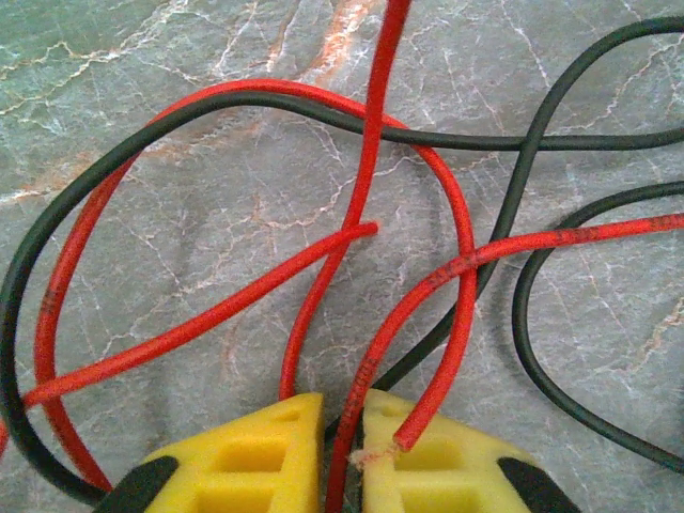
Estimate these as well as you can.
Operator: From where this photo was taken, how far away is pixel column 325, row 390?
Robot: 9.9cm
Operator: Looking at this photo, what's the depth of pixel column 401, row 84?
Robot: 10.6cm
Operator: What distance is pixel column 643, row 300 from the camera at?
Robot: 9.9cm
